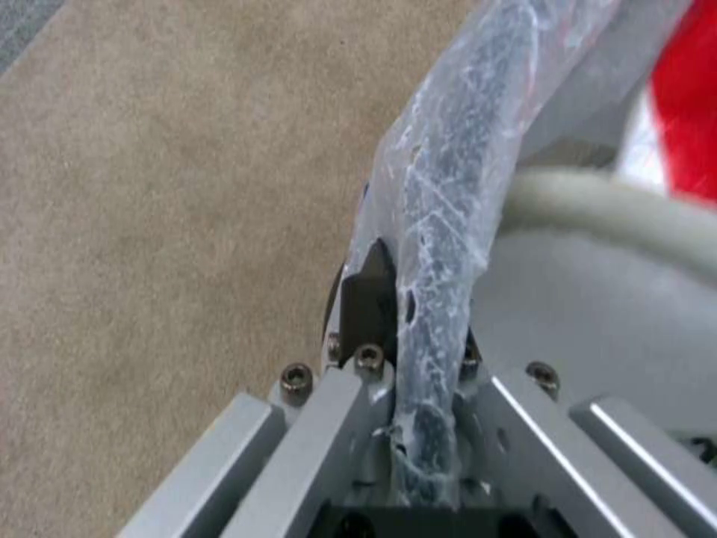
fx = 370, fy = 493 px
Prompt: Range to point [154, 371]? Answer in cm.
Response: 40.1

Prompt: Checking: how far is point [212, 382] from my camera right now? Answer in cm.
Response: 40.2

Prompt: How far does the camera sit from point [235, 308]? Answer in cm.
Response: 42.9

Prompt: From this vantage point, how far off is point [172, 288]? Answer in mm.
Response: 431

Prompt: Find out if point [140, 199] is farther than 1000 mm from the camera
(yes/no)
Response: No

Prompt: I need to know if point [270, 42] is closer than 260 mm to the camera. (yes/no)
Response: No

